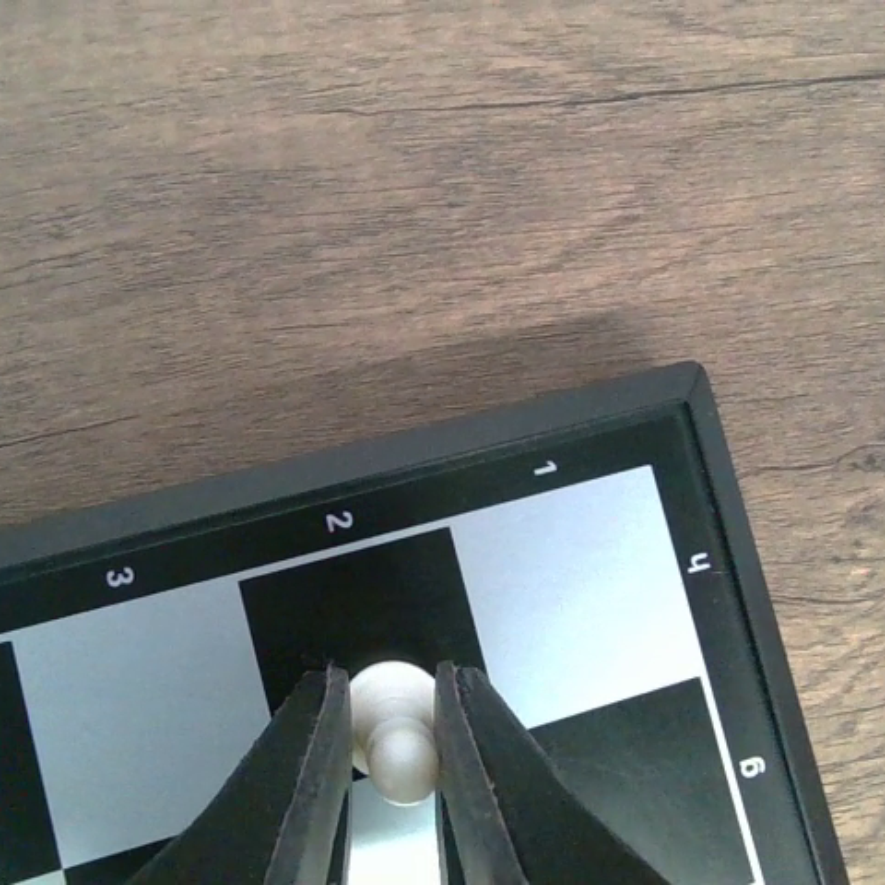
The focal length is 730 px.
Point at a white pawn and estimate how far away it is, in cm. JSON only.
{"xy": [391, 692], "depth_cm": 9.7}
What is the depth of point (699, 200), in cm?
13.4
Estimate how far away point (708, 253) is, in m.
0.133
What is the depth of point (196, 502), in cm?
10.4
